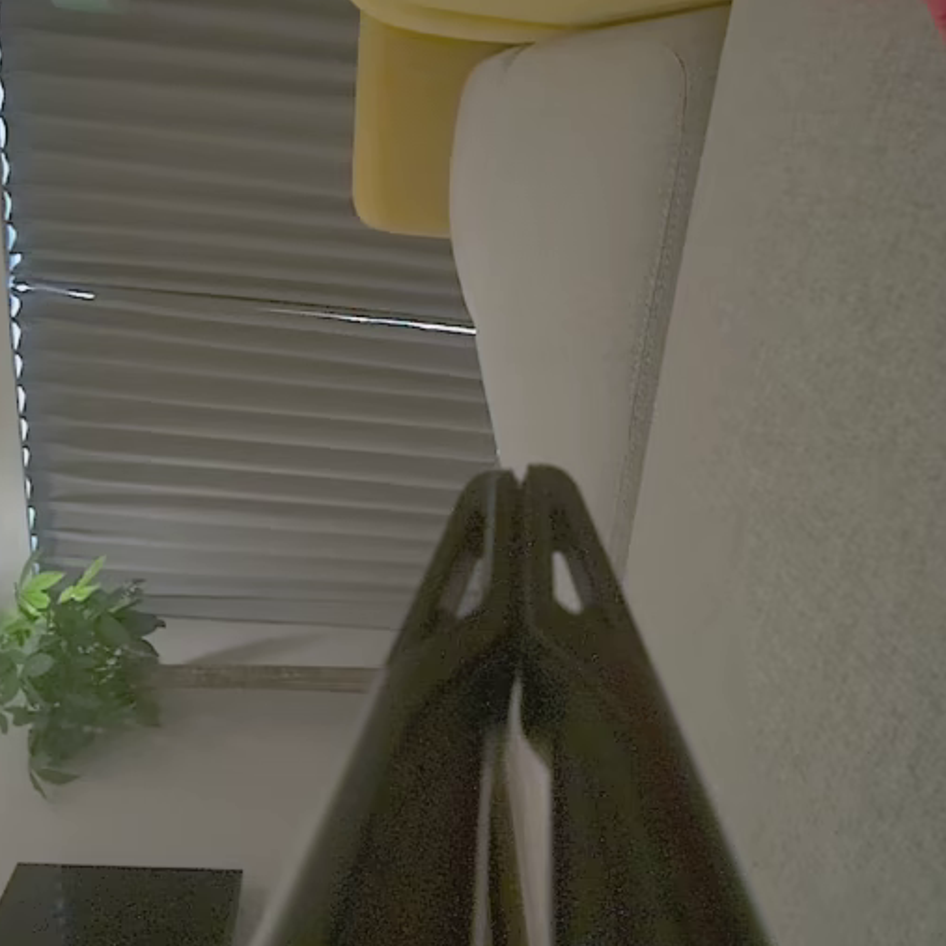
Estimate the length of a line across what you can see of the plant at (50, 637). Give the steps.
Real span ≈ 67.3 cm
Endpoints: (16, 584), (110, 730)
Span in pixels = sqrt((110 - 16)^2 + (730 - 584)^2) = 174 px
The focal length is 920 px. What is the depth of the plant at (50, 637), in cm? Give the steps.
Depth = focal length * real span / span in pixels = 920 * 67.3 / 174 = 355.8 cm
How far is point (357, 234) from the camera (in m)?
3.741
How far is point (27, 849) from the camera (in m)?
3.032
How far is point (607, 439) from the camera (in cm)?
66.8
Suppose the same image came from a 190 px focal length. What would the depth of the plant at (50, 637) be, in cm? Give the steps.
Depth = focal length * real span / span in pixels = 190 * 67.3 / 174 = 73.5 cm
